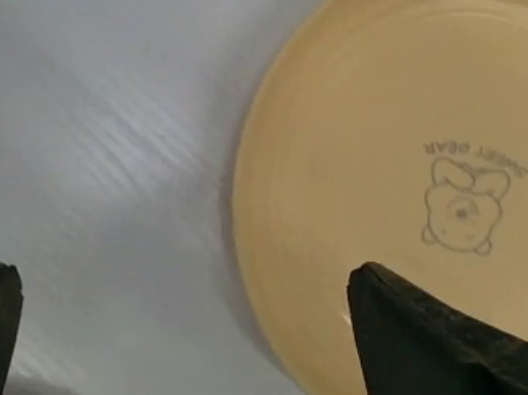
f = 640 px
**Question:** How big is the sideways gap from the hand to the plate seen at (491, 124), and which way in mm? Number only. Positive means right.
**Answer:** +120

**Question:** how far do I still have to push forward to be even with the plate seen at (491, 124)
Answer in mm. Number only.
**Answer:** 105

